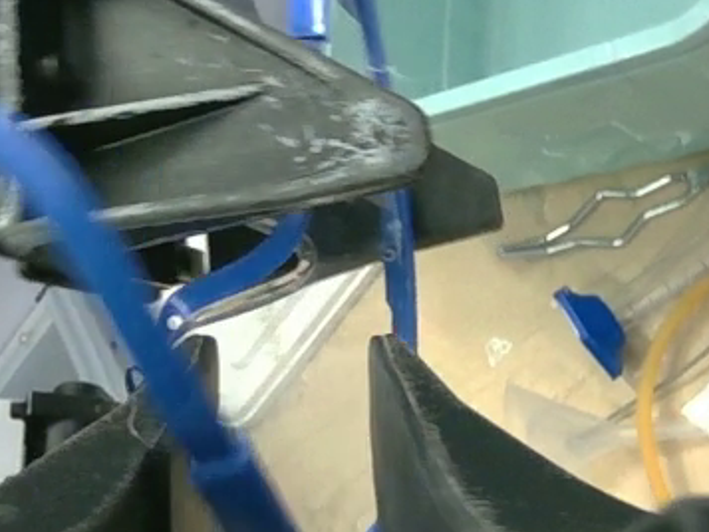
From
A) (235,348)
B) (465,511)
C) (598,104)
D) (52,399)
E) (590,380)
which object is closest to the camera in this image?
(465,511)

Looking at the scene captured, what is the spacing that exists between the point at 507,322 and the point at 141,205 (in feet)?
1.231

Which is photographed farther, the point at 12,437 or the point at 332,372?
the point at 332,372

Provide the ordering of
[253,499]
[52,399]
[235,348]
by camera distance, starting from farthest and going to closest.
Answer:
[235,348] > [52,399] > [253,499]

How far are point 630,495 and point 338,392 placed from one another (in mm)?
203

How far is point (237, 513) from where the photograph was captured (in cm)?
11.3

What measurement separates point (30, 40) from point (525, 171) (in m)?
0.356

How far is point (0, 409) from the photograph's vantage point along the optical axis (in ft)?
1.610

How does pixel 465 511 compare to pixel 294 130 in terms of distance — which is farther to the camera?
pixel 294 130

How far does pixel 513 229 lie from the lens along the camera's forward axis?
20.80 inches

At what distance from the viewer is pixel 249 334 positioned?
0.620 meters

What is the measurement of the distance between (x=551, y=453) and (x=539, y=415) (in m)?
0.022

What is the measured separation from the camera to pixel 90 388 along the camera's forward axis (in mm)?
541

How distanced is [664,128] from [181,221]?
33.5cm

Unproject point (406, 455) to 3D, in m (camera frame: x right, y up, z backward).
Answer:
(0.006, -0.024, -0.109)

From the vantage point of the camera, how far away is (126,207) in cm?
16.3

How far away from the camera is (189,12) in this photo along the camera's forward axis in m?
0.173

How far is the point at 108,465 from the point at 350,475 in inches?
18.59

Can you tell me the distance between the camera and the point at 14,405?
0.495 m

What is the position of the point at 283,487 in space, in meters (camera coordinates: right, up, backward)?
(-0.049, -0.148, -0.575)

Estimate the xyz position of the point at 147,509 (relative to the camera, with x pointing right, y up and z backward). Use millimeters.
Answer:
(-22, -26, -90)

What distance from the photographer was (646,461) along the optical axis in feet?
1.421
